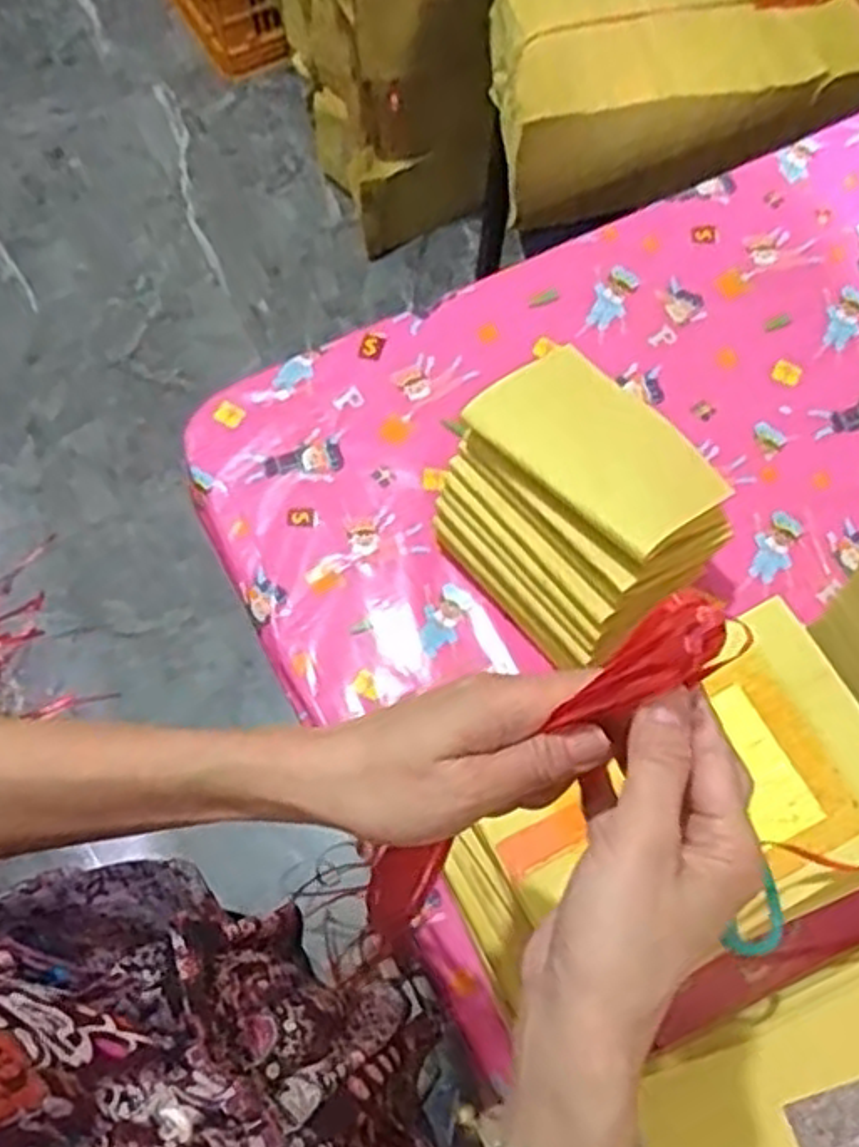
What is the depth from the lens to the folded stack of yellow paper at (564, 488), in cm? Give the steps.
Edges: (475, 397), (669, 597)
True size across the view ≈ 19.2 cm
Apparent size = sqrt((669 - 475)^2 + (597 - 397)^2) = 279 px
Focal length ≈ 980 px
Depth = focal length * true size / apparent size = 980 * 19.2 / 279 = 67.4 cm
